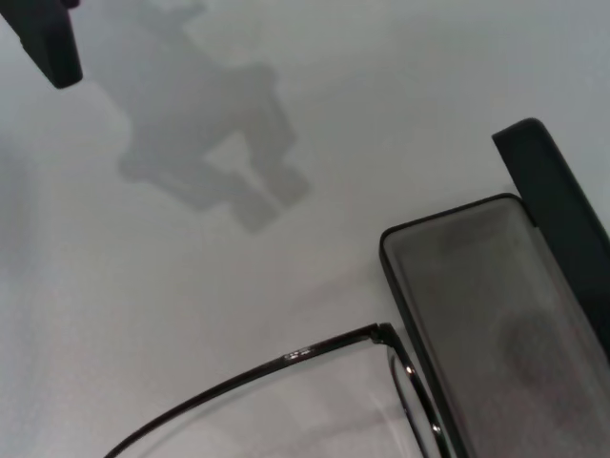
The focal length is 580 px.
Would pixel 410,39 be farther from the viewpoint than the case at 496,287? Yes.
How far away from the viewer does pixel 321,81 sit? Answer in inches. Roughly 11.2 inches from the viewpoint.
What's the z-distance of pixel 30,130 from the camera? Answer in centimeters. 27.6 centimeters.
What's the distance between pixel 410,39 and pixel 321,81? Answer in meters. ~0.051 meters
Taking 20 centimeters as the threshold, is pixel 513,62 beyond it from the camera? Yes.
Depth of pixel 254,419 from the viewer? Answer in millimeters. Roughly 224 millimeters from the viewpoint.
